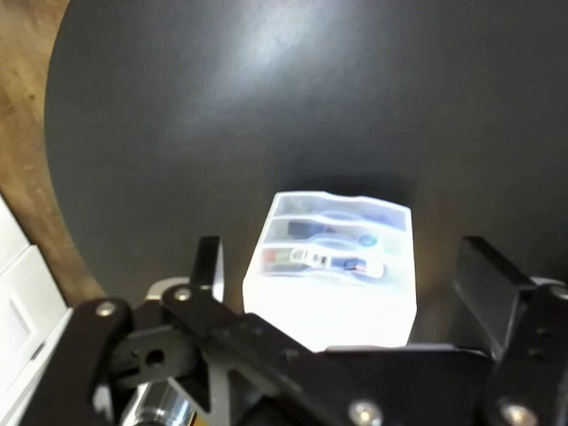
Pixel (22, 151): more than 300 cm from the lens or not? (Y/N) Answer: N
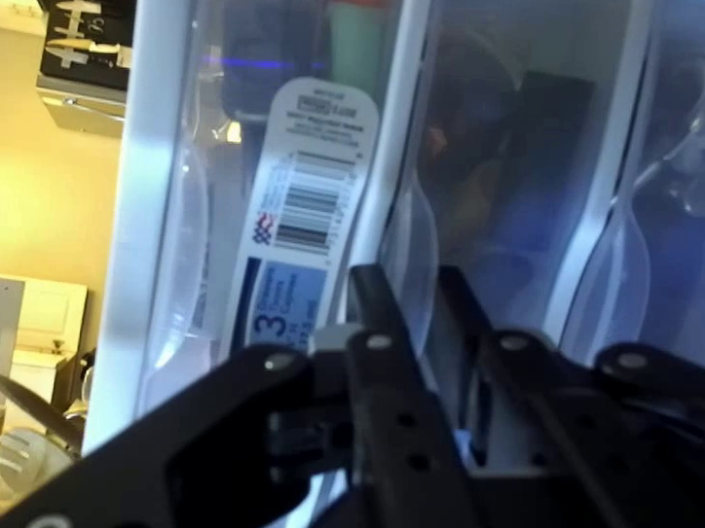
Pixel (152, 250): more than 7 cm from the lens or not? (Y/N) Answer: Y
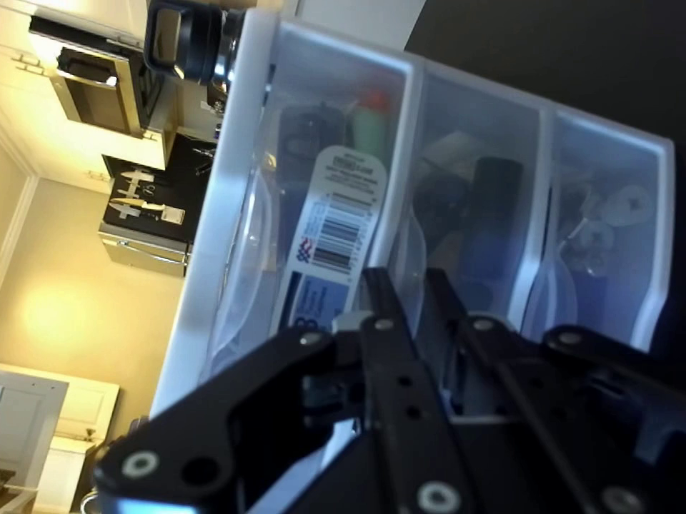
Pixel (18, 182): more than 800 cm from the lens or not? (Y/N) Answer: N
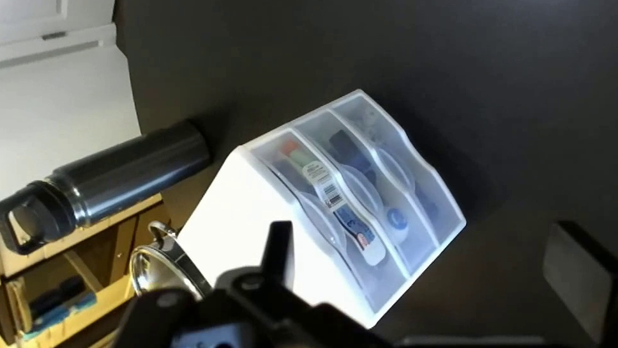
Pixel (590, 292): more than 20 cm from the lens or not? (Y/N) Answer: N
